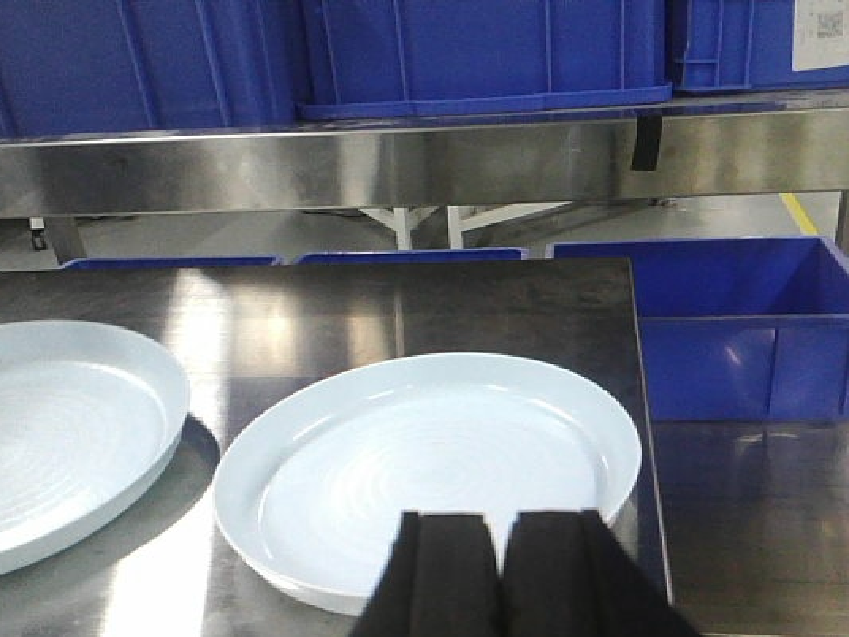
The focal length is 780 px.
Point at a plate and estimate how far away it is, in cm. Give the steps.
Pixel: (493, 436)
Edge pixels: (227, 538), (612, 397)
Apparent span = √((612 − 227)² + (538 − 397)²) = 410 px
True span ≈ 18.0 cm
Depth = focal length × true span ÷ apparent span = 780 × 18.0 ÷ 410 = 34.2 cm
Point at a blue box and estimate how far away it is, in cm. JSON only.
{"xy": [729, 43], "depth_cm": 71.7}
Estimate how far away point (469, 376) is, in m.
0.416
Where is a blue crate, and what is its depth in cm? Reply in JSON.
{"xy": [757, 325], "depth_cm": 105.2}
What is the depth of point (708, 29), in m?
0.715
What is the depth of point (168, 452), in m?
0.368
